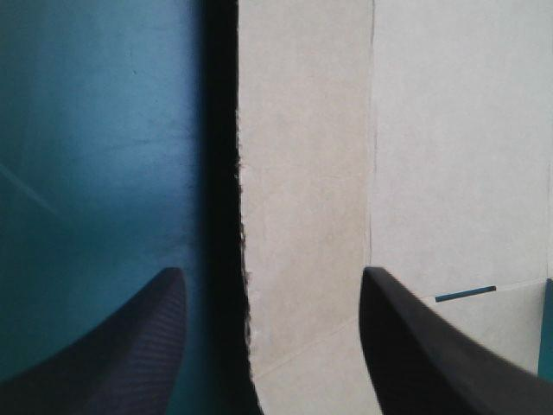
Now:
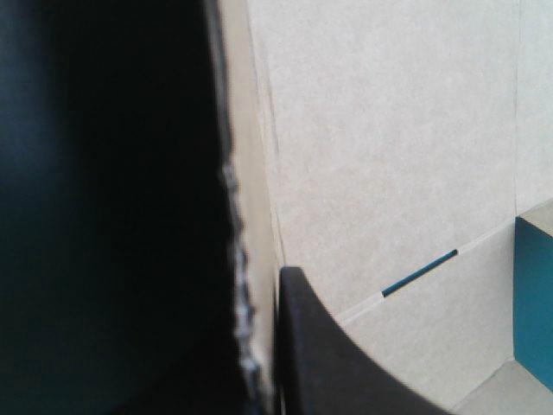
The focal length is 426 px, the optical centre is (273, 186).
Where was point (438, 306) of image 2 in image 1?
[477, 329]
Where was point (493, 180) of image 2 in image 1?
[528, 241]
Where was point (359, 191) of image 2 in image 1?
[425, 215]
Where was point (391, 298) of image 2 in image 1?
[442, 305]
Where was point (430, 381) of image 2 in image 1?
hidden
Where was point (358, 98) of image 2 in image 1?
[431, 153]
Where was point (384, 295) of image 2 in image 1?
[437, 300]
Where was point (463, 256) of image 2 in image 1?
[500, 294]
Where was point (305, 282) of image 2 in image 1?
on the gripper
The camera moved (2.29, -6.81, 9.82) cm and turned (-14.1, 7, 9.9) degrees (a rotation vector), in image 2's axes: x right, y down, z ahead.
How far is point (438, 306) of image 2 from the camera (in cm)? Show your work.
Match in image 1: (477, 329)
Lens distortion: small
Corrected for the turn = (477, 329) rotated by (14.1, -7, -9.9) degrees = (421, 186)
Parallax in y = 186 − 306 = -120 px
Pixels from centre = 186 − 186 = 0 px
Depth = (focal length × move down − pixels from centre × move ahead) / parallax = (426 × (-6.81) − 0 × 9.82) / (-120) = (-2901.06 − 0) / (-120) = -2901.06 / (-120) = 24.2 cm
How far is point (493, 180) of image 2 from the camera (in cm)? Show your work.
Match in image 1: (528, 241)
Lens distortion: small
Corrected for the turn = (528, 241) rotated by (14.1, -7, -9.9) degrees = (461, 98)
Parallax in y = 98 − 180 = -82 px
Pixels from centre = 98 − 186 = -88 px
Depth = (focal length × move down − pixels from centre × move ahead) / parallax = (426 × (-6.81) − (-88) × 9.82) / (-82) = (-2901.06 − (-864.16)) / (-82) = -2036.9 / (-82) = 24.8 cm
